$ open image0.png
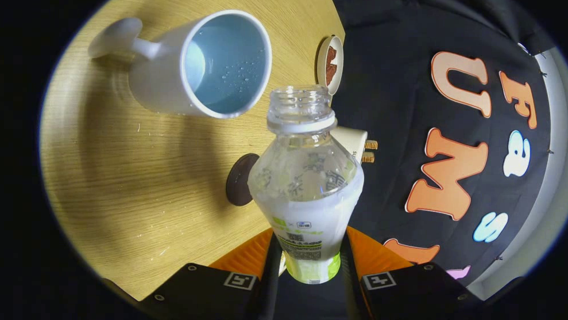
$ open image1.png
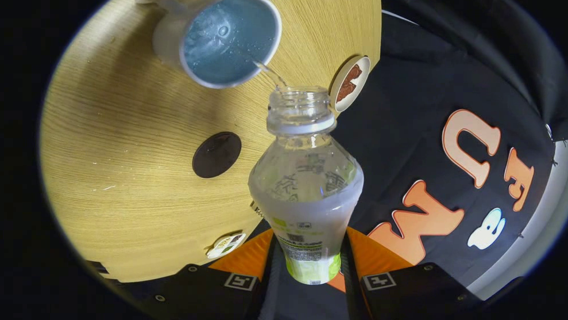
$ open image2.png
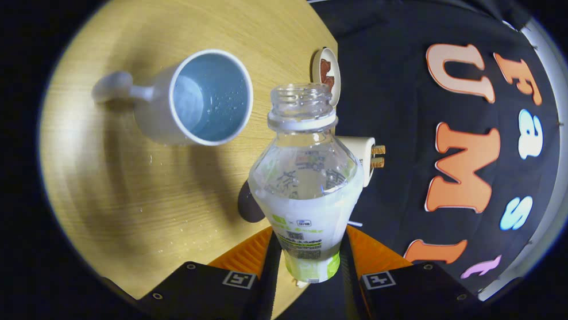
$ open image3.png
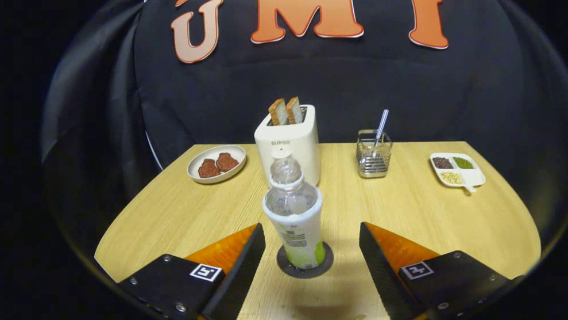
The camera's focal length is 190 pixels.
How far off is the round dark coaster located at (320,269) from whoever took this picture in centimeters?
23.1 centimetres
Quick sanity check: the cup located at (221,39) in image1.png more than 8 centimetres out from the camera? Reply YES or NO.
YES
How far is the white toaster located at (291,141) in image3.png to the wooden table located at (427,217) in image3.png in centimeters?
31.2 centimetres
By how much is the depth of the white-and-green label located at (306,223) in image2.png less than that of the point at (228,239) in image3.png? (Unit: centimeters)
3.2 centimetres
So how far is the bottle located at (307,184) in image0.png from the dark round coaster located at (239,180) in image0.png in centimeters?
25.5 centimetres
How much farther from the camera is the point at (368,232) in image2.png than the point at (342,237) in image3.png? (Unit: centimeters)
34.9 centimetres
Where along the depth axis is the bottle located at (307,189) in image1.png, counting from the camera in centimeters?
8.1 centimetres
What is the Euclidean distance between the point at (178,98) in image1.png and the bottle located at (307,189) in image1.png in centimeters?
21.3 centimetres
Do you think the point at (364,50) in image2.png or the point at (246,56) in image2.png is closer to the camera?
the point at (246,56) in image2.png
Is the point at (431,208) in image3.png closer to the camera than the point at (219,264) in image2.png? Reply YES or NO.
NO
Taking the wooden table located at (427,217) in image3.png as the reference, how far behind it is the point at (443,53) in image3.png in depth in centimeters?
6.1 centimetres
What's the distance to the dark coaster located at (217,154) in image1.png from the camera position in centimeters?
34.2 centimetres
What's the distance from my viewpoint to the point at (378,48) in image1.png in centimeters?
52.9 centimetres
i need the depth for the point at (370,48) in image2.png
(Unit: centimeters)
61.8 centimetres
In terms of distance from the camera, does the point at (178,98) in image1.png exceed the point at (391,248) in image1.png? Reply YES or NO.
NO
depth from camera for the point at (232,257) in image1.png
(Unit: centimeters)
10.1 centimetres
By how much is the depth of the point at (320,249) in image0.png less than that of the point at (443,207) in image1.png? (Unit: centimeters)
38.2 centimetres
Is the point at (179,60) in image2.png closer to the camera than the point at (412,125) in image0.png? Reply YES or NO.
YES
